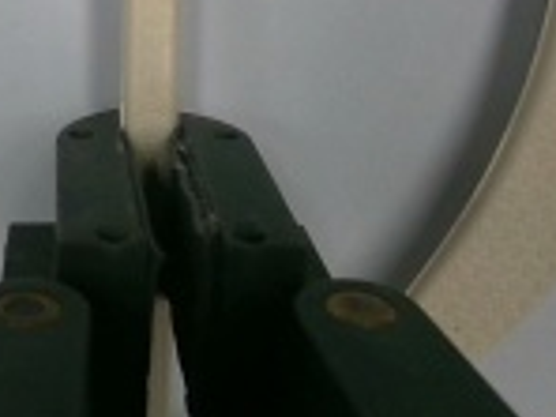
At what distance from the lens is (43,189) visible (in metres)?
0.106

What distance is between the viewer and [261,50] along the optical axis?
107 millimetres

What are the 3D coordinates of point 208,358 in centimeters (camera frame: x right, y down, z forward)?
(-0.7, 1.4, 7.7)

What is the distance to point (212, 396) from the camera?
7.9 centimetres

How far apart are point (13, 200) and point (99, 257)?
41mm

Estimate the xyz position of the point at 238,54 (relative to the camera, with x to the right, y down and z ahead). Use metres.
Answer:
(-0.005, -0.020, 0.105)

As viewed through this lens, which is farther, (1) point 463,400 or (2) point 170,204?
(2) point 170,204

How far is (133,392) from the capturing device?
7.6 cm

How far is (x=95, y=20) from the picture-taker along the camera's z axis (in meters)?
0.098

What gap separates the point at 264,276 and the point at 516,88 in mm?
54

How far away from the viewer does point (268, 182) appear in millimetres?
83

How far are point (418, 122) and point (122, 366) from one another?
58mm

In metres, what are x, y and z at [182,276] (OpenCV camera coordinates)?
(-0.010, 0.007, 0.084)

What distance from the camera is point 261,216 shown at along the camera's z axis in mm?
78

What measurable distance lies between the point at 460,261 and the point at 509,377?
25 mm

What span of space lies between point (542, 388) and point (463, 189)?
34mm

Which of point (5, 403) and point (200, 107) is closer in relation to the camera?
point (5, 403)

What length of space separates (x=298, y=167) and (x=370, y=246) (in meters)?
0.014

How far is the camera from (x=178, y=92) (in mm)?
93

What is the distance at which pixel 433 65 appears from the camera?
11.3 cm
